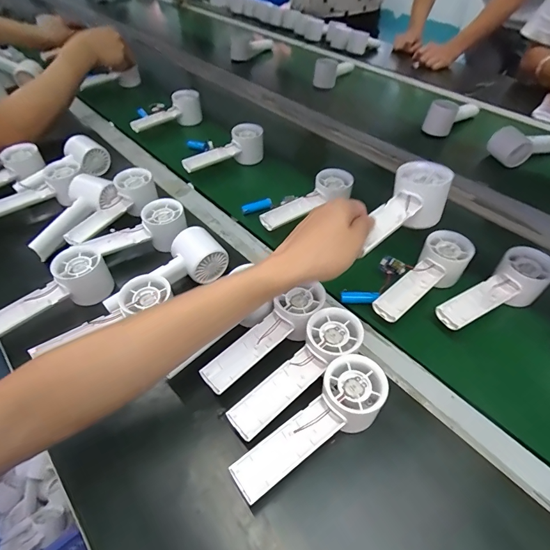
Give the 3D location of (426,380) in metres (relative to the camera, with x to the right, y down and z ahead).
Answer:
(0.164, 0.115, 0.389)

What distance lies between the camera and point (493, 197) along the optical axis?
597 millimetres

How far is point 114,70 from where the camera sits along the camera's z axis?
0.86 meters

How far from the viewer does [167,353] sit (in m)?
0.29

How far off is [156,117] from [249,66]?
50.5 centimetres

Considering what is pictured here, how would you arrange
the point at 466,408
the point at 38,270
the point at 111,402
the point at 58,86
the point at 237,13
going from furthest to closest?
1. the point at 237,13
2. the point at 58,86
3. the point at 38,270
4. the point at 466,408
5. the point at 111,402

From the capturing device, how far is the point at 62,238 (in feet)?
1.65

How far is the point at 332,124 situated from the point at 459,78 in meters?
0.95

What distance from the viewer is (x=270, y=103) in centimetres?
88.8

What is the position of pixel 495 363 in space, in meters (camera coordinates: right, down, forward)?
(0.278, 0.112, 0.452)

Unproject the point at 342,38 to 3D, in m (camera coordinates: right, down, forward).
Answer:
(0.211, -0.737, 1.118)

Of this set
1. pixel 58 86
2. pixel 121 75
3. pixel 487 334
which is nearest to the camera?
pixel 487 334

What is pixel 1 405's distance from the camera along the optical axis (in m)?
0.25

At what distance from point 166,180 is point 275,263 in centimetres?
41.5

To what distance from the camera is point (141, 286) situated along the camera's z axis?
1.373ft

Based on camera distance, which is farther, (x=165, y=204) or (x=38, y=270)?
(x=38, y=270)

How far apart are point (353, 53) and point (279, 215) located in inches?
34.87

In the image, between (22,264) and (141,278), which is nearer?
(141,278)

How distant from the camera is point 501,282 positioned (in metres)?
0.45

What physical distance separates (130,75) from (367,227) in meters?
0.84

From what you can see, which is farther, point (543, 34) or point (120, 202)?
point (543, 34)

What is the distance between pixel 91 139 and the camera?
644 millimetres

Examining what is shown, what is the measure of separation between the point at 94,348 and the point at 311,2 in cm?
156.7
